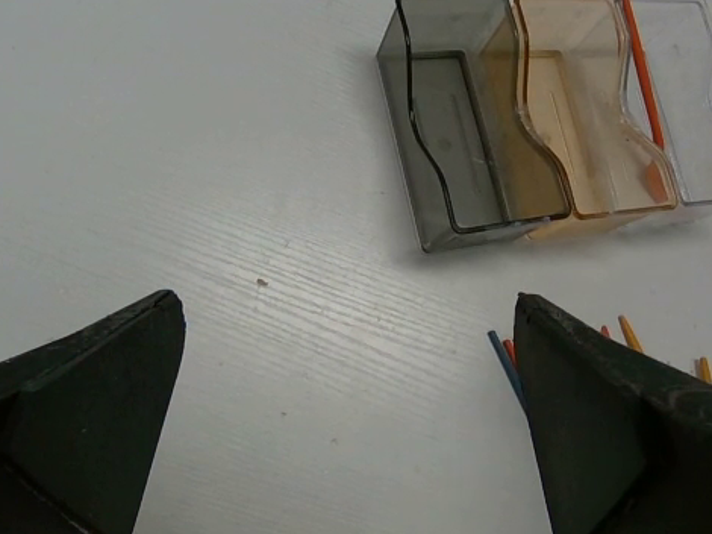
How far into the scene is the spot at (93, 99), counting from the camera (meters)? 0.371m
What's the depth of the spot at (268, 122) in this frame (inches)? 15.6in
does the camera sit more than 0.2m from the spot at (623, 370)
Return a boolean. false
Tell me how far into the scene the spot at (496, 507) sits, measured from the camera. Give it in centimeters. 37.1cm
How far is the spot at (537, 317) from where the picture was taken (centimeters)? 12.9cm
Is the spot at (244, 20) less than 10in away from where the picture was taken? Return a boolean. false
